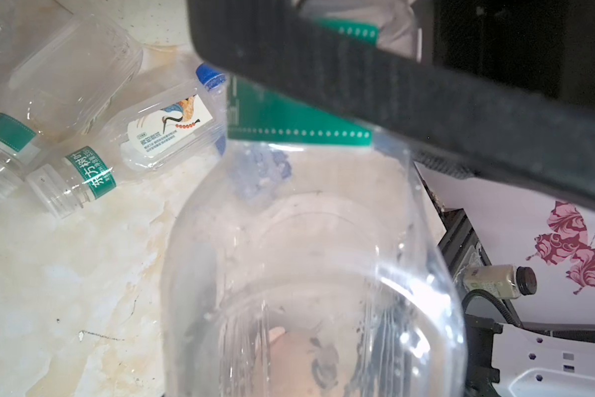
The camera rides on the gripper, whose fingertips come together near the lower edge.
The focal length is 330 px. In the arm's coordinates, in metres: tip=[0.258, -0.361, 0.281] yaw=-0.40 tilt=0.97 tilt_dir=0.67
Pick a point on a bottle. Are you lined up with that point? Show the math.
Bottle: pixel (20, 134)
Going straight down, the gripper lands at: (138, 349)
Error right in the image ≈ -0.111 m
Error up in the image ≈ 0.144 m
Image right, in the arm's axes = (cos(yaw), sin(yaw)) = (cos(-0.40), sin(-0.40)) = (0.921, -0.389)
Image up, in the arm's axes = (-sin(yaw), cos(yaw)) = (0.389, 0.921)
Move = error right · image right + error up · image up = -0.111 · (0.921, -0.389) + 0.144 · (0.389, 0.921) = (-0.046, 0.176) m
Goal = tip + move = (0.258, -0.361) + (-0.046, 0.176) = (0.212, -0.185) m
Length of the move = √((-0.046)² + 0.176²) = 0.182 m
Lined up (within 0.02 m)? 0.182 ≥ 0.02, so no
